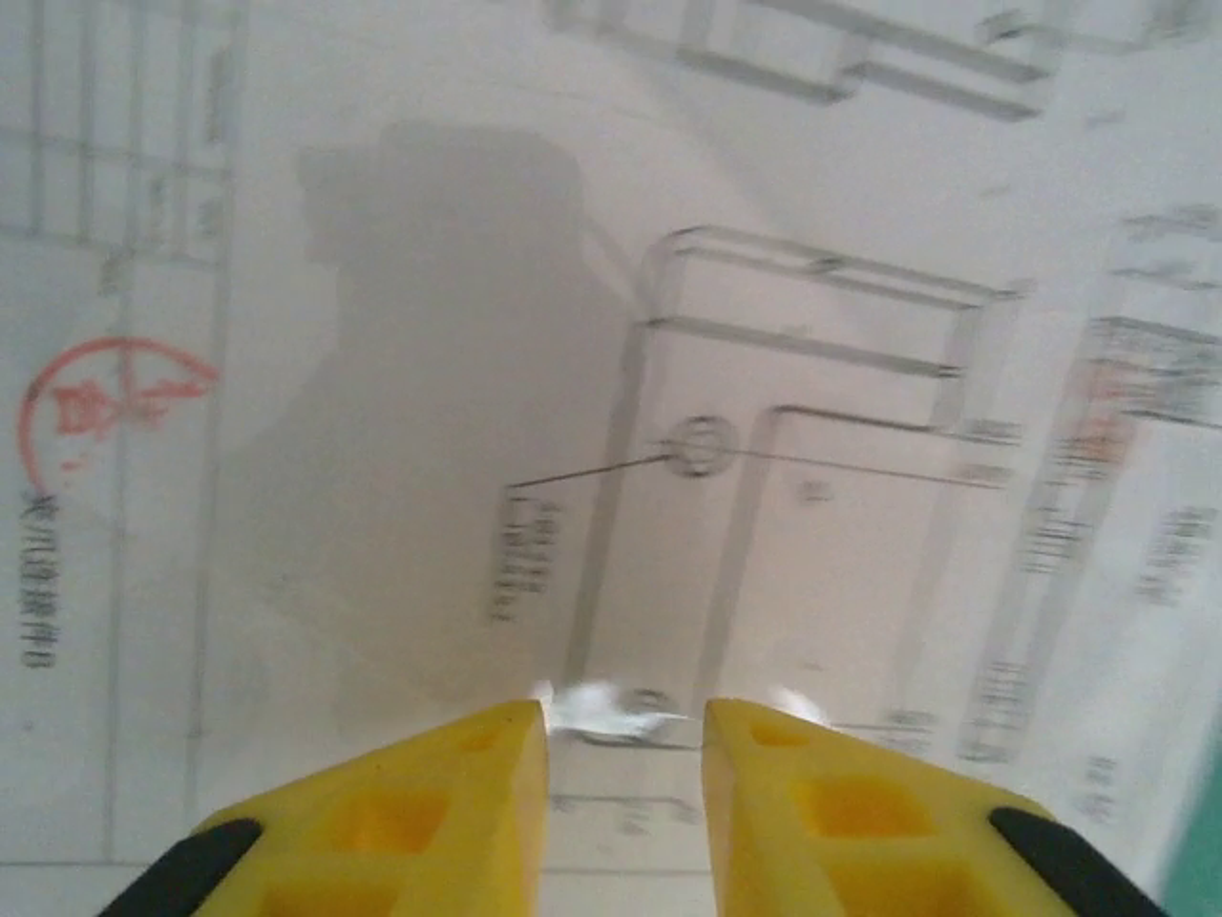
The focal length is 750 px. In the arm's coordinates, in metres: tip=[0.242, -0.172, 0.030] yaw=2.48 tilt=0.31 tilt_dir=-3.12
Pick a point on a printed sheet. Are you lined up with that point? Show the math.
Printed sheet: at (802, 287)
Going straight down, the gripper lands at: (601, 682)
Offset right in the picture ≈ 0.027 m
Offset up in the picture ≈ 0.054 m
Picture right, in the arm's axes = (cos(yaw), sin(yaw)) = (cos(2.48), sin(2.48)) = (-0.789, 0.614)
Picture up, in the arm's axes = (-sin(yaw), cos(yaw)) = (-0.614, -0.789)
Move = offset right × picture right + offset up × picture up = 0.027 × (-0.789, 0.614) + 0.054 × (-0.614, -0.789) = (-0.054, -0.026) m
Goal = tip + move = (0.242, -0.172) + (-0.054, -0.026) = (0.188, -0.198) m
Distance to move = √((-0.054)² + (-0.026)²) = 0.060 m
Lined up (within 0.02 m)? 0.060 ≥ 0.02, so no
